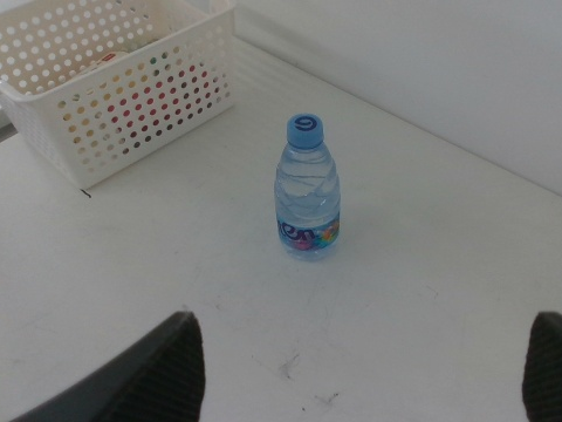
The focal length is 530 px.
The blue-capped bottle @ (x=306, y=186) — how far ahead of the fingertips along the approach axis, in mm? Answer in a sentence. Depth-wise, along the approach, the blue-capped bottle @ (x=306, y=186) lies in front of the fingers by 361 millimetres.
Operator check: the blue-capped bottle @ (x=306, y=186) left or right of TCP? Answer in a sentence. Horizontally, the blue-capped bottle @ (x=306, y=186) is offset from the gripper to the left.
